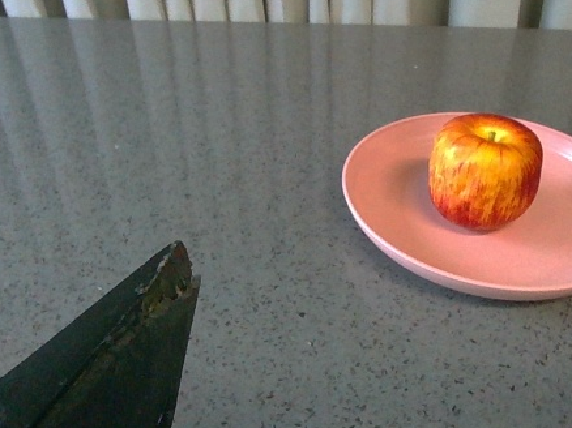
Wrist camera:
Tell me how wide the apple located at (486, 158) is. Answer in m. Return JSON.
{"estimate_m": 0.065}

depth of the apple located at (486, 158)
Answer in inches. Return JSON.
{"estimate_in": 11.7}

